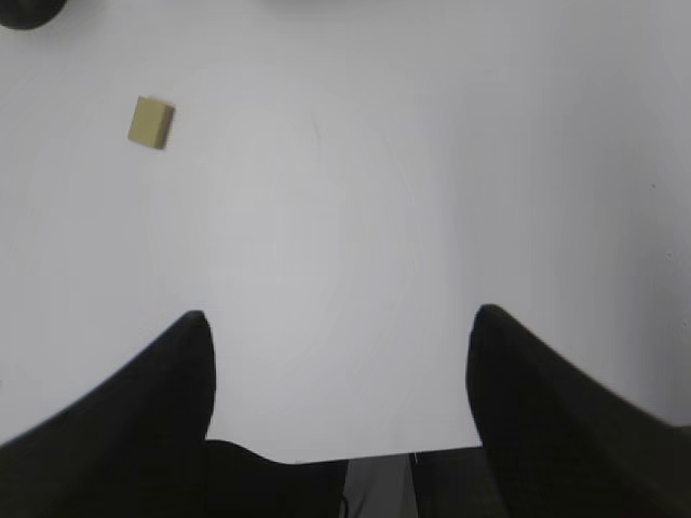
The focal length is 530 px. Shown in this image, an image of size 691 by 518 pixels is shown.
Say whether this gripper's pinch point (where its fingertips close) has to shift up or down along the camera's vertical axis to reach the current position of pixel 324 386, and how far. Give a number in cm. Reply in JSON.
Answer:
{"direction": "down", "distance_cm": 8.1}

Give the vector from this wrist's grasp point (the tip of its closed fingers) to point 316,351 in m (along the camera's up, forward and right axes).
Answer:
(-0.055, 0.259, -0.021)

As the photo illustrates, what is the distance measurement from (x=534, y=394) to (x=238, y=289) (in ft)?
1.04

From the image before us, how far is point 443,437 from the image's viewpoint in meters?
0.38

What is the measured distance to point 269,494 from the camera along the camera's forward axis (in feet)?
1.33

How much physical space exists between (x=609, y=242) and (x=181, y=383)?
1.068 ft

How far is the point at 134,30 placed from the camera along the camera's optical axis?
0.37m

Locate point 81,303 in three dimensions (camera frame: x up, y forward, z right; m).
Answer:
(-0.048, 0.397, -0.198)

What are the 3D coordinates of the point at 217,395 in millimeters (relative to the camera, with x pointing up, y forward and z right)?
(-115, 392, -96)

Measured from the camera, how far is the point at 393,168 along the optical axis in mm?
363

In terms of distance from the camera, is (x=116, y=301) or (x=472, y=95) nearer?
(x=472, y=95)

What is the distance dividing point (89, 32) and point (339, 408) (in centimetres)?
32.1

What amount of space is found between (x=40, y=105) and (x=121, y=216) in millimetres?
99

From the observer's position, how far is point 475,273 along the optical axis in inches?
14.30

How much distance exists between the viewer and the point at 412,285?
36.9cm

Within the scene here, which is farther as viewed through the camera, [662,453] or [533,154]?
[533,154]

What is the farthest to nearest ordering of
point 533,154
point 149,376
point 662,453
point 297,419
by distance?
point 297,419
point 533,154
point 149,376
point 662,453

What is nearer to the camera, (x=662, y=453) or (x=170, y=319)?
(x=662, y=453)

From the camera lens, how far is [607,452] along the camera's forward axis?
67 mm

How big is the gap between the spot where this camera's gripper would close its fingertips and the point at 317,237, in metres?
0.25

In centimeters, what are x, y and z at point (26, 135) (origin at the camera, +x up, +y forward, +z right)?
(7.6, 39.0, -23.4)

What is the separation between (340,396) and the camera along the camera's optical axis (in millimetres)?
382

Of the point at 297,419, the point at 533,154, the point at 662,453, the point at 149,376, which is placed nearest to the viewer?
the point at 662,453

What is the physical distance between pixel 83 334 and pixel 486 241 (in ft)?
0.99

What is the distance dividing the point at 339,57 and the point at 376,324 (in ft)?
0.61

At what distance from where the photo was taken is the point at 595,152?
1.141 ft

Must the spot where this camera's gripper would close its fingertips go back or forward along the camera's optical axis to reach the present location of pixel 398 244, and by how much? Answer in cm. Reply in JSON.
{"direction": "forward", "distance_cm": 24.6}
